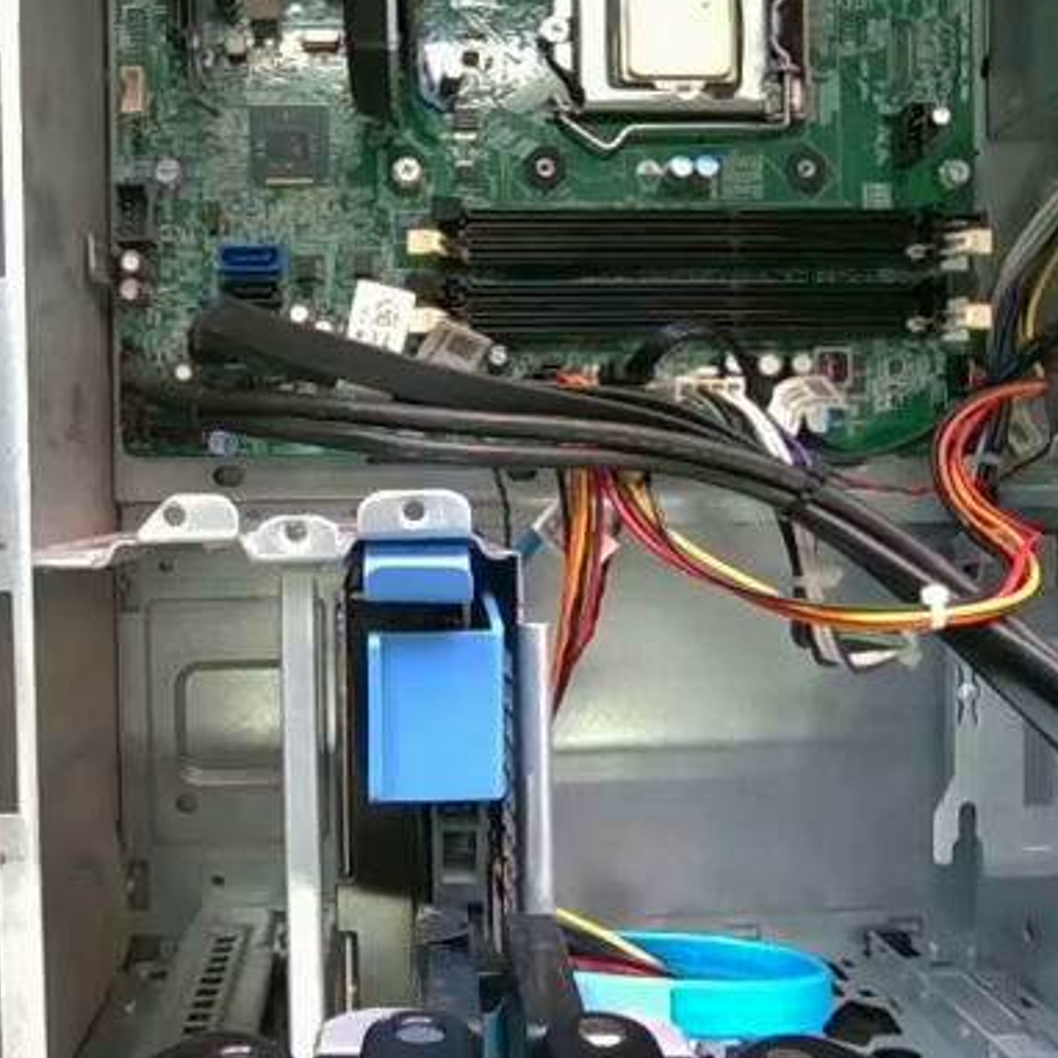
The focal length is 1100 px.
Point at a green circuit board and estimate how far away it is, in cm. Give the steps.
Location: (242, 142)
Opposite edges: (120, 106), (970, 106)
Size in the image = 970 − 120 = 850 px
Real size ≈ 24.3 cm
Depth = focal length × real size / size in the image = 1100 × 24.3 / 850 = 31.4 cm
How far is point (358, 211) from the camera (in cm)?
30.6
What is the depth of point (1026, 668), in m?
0.229
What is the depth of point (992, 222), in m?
0.324
